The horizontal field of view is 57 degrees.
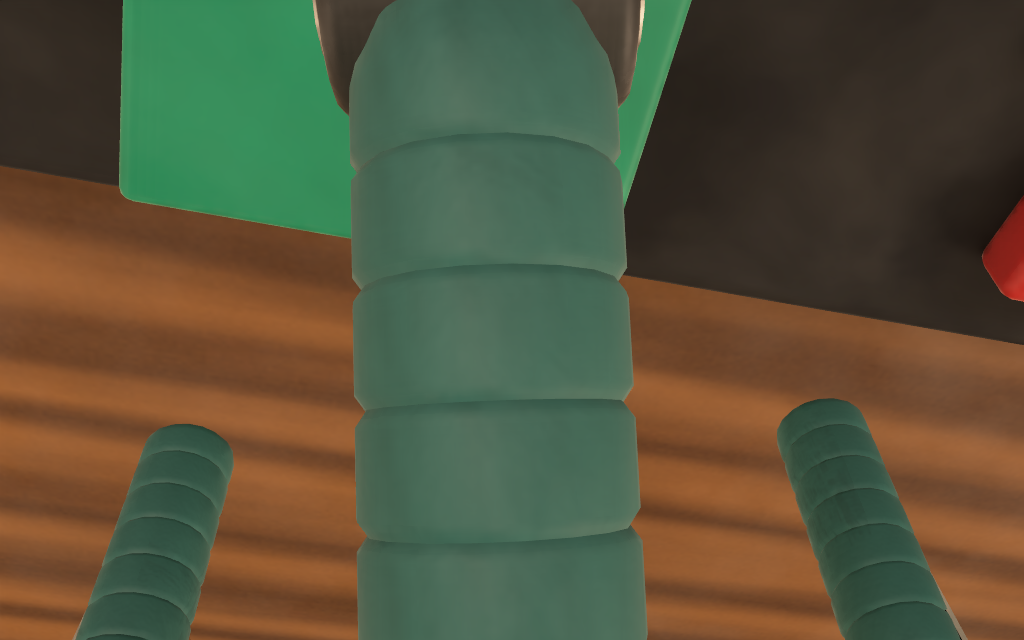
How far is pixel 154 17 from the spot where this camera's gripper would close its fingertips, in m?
0.079

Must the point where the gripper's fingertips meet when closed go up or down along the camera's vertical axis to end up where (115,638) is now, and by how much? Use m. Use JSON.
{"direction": "down", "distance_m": 0.044}

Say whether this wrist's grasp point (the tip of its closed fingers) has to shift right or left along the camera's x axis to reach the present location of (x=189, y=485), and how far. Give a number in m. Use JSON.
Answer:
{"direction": "left", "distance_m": 0.046}

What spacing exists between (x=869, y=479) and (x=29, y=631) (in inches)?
14.05

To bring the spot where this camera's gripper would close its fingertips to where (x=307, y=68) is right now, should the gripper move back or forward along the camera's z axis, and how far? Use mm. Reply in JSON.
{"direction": "forward", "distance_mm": 32}

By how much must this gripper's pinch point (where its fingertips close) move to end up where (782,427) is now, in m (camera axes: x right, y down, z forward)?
(0.044, 0.020, 0.016)

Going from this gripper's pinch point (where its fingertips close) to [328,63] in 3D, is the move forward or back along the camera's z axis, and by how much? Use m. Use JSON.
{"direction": "back", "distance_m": 0.085}

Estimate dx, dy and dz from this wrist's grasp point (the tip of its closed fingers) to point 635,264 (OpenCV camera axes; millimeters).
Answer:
(33, -10, 105)

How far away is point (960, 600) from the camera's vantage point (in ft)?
1.254

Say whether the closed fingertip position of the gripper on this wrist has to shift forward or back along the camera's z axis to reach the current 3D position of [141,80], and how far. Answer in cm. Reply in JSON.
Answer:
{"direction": "forward", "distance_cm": 3.1}

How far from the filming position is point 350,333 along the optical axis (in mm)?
275

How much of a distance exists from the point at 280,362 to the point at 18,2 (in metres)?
0.124

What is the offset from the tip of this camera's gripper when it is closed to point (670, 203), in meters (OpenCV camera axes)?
(0.040, -0.024, 0.093)

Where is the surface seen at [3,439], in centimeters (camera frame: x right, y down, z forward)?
(-16.1, 3.8, 30.1)

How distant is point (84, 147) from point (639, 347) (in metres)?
0.158

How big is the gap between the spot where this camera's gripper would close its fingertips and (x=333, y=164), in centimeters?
5.8

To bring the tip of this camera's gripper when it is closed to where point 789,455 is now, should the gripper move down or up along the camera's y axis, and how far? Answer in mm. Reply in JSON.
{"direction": "down", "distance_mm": 24}

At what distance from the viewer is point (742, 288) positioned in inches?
9.65

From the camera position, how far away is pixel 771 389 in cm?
29.6

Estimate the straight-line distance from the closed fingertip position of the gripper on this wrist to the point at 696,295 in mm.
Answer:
147
